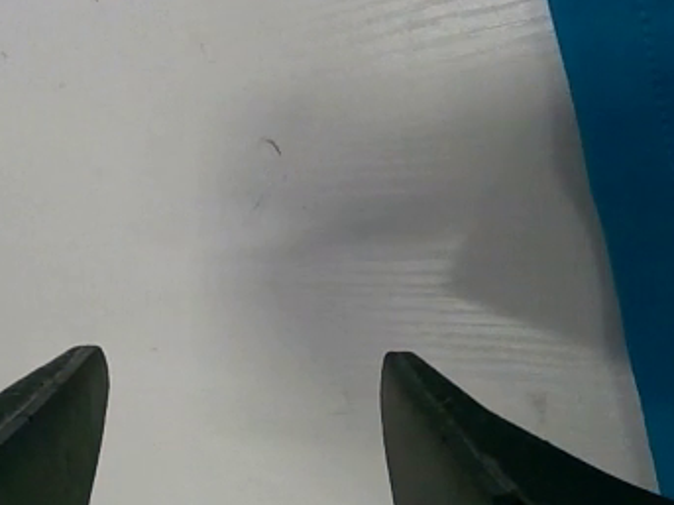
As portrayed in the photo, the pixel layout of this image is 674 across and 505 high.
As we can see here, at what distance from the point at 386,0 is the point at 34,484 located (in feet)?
0.353

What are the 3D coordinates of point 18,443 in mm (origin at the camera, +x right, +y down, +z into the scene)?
(-42, 25, 97)

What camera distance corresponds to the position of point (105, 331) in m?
0.217

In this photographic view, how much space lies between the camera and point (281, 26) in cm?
16.2

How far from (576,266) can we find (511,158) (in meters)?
0.025

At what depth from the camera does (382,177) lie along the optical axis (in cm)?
16.5

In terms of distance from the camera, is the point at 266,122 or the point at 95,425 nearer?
the point at 95,425

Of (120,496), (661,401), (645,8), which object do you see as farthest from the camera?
(120,496)

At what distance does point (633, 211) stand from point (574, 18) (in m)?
0.037

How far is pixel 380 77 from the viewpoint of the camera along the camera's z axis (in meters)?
0.158

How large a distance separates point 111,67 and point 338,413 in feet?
0.334

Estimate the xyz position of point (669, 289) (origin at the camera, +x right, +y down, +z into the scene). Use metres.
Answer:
(0.062, 0.007, 0.149)

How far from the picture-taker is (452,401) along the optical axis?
0.113 meters

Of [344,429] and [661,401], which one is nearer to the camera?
[661,401]

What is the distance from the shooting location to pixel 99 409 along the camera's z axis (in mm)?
148

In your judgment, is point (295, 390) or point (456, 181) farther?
point (295, 390)

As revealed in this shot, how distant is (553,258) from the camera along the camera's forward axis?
0.513 ft

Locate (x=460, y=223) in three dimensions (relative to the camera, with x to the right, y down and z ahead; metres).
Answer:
(0.025, -0.006, 0.162)

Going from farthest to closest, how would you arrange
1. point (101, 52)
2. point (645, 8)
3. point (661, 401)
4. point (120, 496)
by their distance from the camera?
point (120, 496) > point (101, 52) > point (661, 401) > point (645, 8)

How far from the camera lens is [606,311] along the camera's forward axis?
156 mm

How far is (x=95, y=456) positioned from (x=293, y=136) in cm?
7.9

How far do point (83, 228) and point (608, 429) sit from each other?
0.140 m

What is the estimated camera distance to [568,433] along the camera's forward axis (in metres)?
0.168
